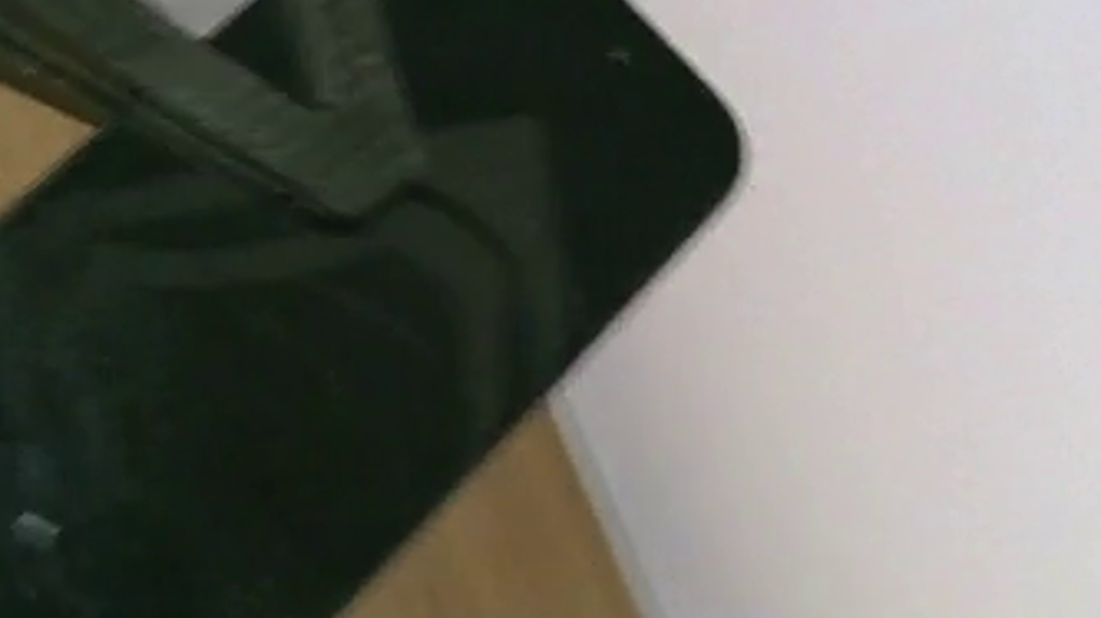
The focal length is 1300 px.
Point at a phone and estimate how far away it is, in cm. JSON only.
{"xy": [110, 467], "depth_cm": 17.1}
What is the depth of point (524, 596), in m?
0.616
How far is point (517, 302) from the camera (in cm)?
19.0
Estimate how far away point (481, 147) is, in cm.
19.4
